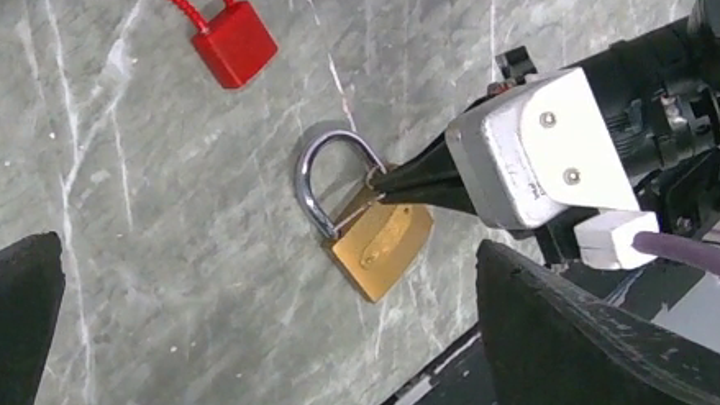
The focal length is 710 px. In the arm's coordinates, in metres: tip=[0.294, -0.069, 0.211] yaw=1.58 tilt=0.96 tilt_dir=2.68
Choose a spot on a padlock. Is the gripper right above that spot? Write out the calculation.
Padlock: pixel (378, 232)
Going straight down, the gripper lands at: (41, 179)
Error right in the picture ≈ 0.186 m
Error up in the picture ≈ -0.036 m
Picture right, in the arm's axes = (cos(yaw), sin(yaw)) = (cos(1.58), sin(1.58)) = (-0.009, 1.000)
Picture up, in the arm's axes = (-sin(yaw), cos(yaw)) = (-1.000, -0.009)
Move = error right × picture right + error up × picture up = 0.186 × (-0.009, 1.000) + (-0.036) × (-1.000, -0.009) = (0.034, 0.186) m
Target = tip + move = (0.294, -0.069) + (0.034, 0.186) = (0.328, 0.117) m
Length of the move = √(0.034² + 0.186²) = 0.189 m
Lined up (within 0.02 m)? 0.189 ≥ 0.02, so no
